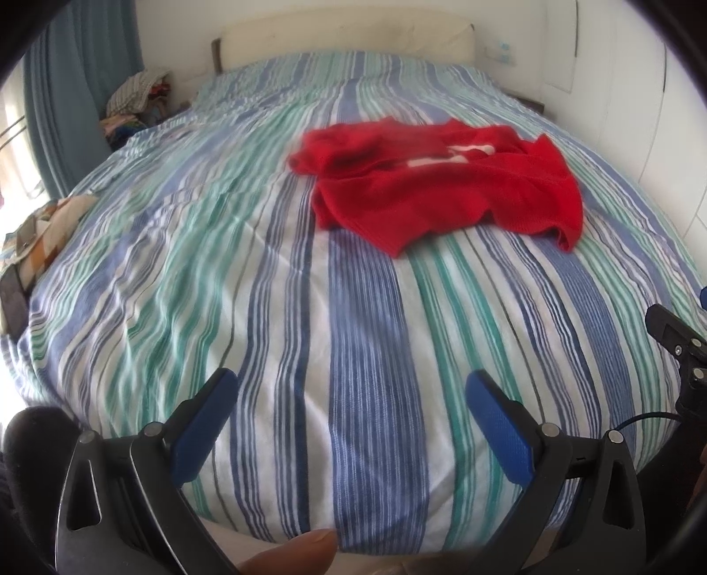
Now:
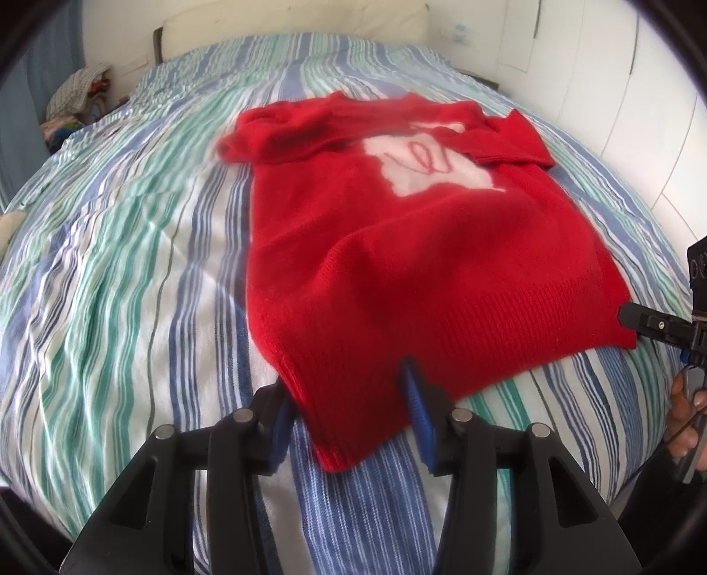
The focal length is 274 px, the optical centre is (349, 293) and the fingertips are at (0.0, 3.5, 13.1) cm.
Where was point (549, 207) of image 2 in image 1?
[559, 220]
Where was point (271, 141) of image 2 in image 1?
[333, 159]
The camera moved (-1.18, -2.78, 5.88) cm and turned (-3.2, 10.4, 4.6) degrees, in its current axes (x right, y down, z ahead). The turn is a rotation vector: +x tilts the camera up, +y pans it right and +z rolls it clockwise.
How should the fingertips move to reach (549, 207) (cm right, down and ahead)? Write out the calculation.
Same point in image 1: (559, 220)
Lens distortion: too large to triangulate
Estimated depth ≈ 20.4 cm
Right of the camera ≈ 19.4 cm
Down from the camera ≈ -8.4 cm
Offset = (right, down, depth) - fingertips = (19.4, -8.4, 20.4) - (0.0, 3.5, 13.1) = (19.4, -11.9, 7.3) cm
Between the fingers? no
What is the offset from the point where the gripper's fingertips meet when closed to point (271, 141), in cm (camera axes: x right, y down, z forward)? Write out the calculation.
Same point in image 1: (333, 159)
Lens distortion: too large to triangulate
Estimated depth ≈ 22.9 cm
Right of the camera ≈ -7.6 cm
Down from the camera ≈ -14.8 cm
Offset = (right, down, depth) - fingertips = (-7.6, -14.8, 22.9) - (0.0, 3.5, 13.1) = (-7.6, -18.3, 9.8) cm
Between the fingers? no
